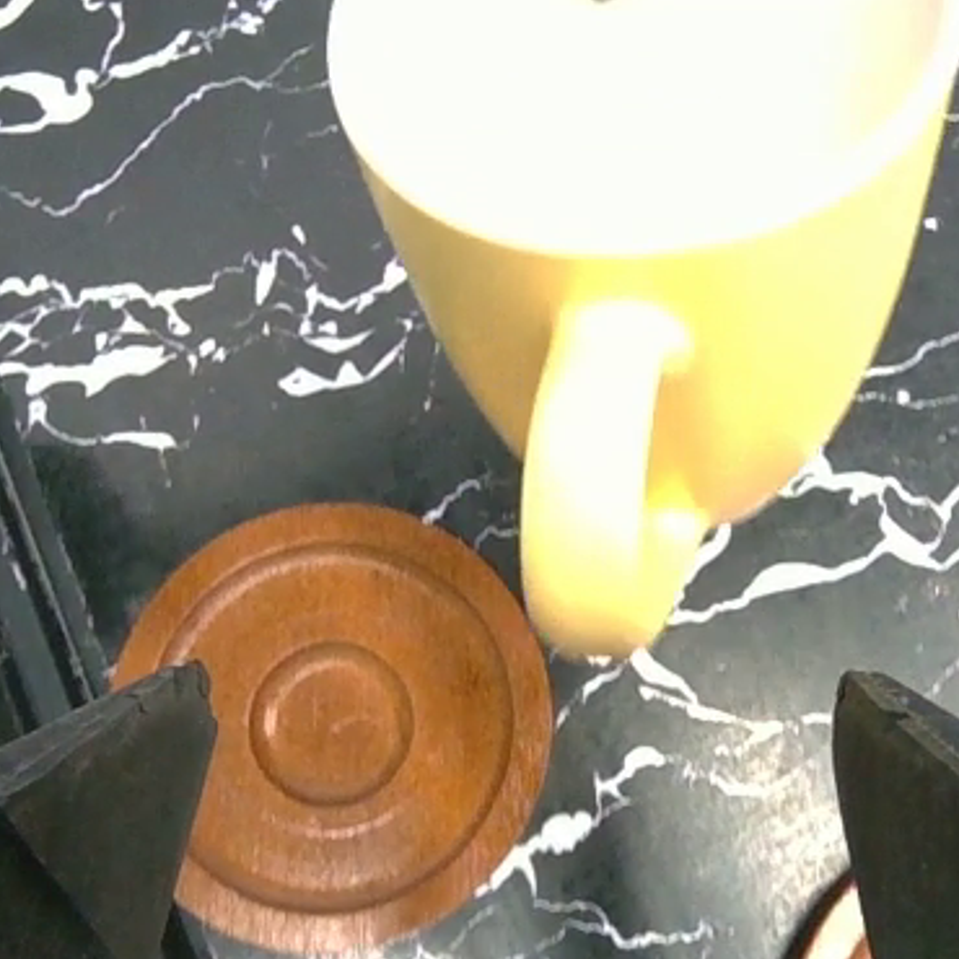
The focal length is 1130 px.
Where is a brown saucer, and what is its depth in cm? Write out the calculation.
Location: (353, 628)
Edges: (284, 510), (403, 934)
Span in pixels = sqrt((403 - 284)^2 + (934 - 510)^2) = 440 px
Real span: about 10.8 cm
Distance = focal length * real span / span in pixels = 1130 * 10.8 / 440 = 27.7 cm
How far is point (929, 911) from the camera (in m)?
0.11
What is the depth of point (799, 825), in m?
0.28
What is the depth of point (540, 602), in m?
0.13
